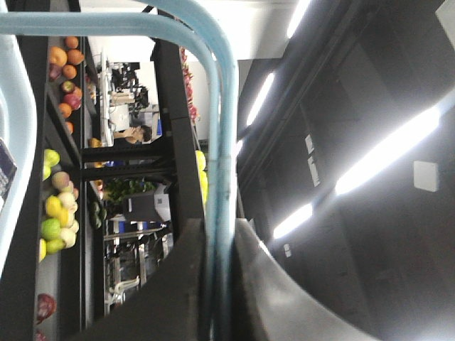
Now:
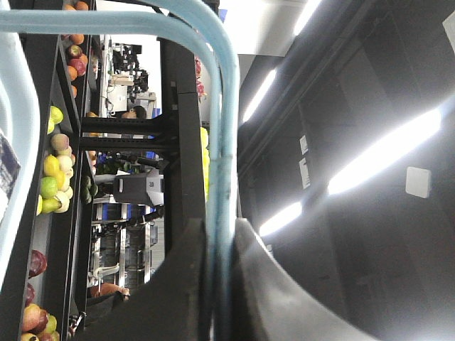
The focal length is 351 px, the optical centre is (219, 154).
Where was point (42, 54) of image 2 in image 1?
hidden
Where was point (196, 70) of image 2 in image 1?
[187, 94]
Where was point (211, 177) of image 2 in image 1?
moved
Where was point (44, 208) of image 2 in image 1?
[48, 249]
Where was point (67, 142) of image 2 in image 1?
[67, 179]
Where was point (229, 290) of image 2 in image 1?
on the gripper
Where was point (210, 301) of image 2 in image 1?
on the gripper
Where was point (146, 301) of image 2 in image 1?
on the gripper
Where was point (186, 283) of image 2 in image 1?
on the gripper
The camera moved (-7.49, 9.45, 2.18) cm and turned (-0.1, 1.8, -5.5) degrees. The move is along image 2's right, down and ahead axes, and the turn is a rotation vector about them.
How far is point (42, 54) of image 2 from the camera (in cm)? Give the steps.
In image 1: hidden, so can't triangulate
Depth: about 125.8 cm
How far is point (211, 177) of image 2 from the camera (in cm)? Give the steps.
In image 1: it moved, so can't triangulate
Depth: about 10.8 cm
